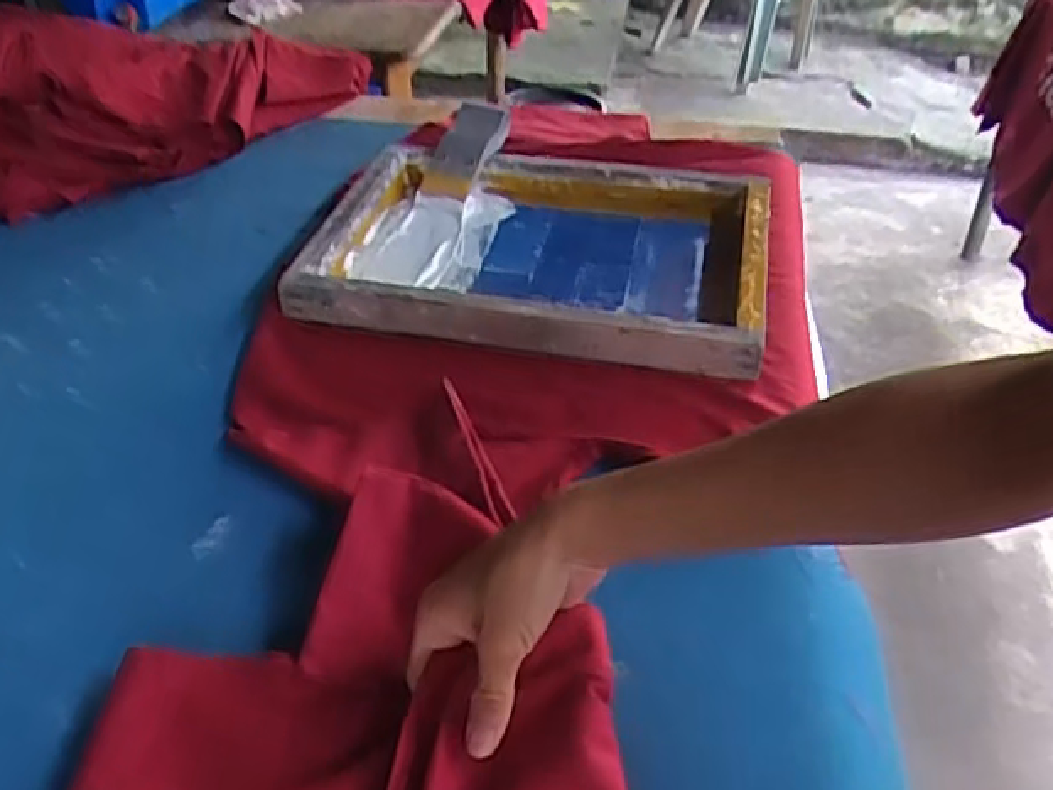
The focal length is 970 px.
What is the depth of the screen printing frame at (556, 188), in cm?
89.1
